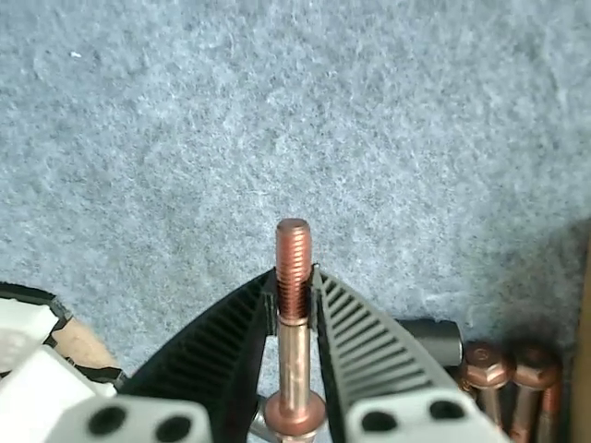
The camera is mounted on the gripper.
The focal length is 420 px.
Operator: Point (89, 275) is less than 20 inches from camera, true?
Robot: yes
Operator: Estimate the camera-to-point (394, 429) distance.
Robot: 2.8 inches
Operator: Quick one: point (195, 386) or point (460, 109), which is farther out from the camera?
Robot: point (460, 109)
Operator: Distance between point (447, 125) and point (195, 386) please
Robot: 4.4 inches
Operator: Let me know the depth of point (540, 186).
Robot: 5.8 inches
